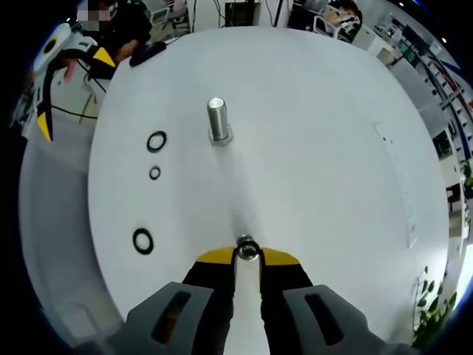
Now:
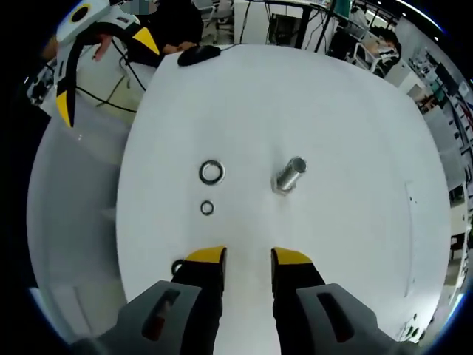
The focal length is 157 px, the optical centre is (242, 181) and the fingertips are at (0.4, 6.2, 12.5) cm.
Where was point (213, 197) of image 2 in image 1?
[160, 162]
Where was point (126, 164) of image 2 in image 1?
[93, 163]
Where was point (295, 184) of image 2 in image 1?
[233, 134]
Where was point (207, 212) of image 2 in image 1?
[155, 176]
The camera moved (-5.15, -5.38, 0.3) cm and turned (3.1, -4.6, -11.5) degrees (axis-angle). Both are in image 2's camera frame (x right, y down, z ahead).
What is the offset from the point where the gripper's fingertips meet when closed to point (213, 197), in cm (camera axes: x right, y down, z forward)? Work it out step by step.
Match in image 1: (160, 162)
Lens distortion: too large to triangulate
Depth by eye ≈ 19.4 cm
Right of the camera = (x − centre x) × depth ÷ focal length = (213 − 242) × 19.4 ÷ 157 = -3.6 cm
Down from the camera = (y − centre y) × depth ÷ focal length = (197 − 181) × 19.4 ÷ 157 = 2.0 cm
Offset = (right, down, depth) − fingertips = (-3.6, 2.0, 19.4) − (0.4, 6.2, 12.5) = (-4.0, -4.2, 6.9) cm
Between the fingers? no
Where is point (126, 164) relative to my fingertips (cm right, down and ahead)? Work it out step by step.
Match in image 1: (93, 163)
Lens distortion: too large to triangulate
Depth by eye ≈ 20.6 cm
Right of the camera ≈ -18.9 cm
Down from the camera ≈ -2.7 cm
Offset = (right, down, depth) − fingertips = (-18.9, -2.7, 20.6) − (0.4, 6.2, 12.5) = (-19.3, -8.9, 8.1) cm
Between the fingers? no
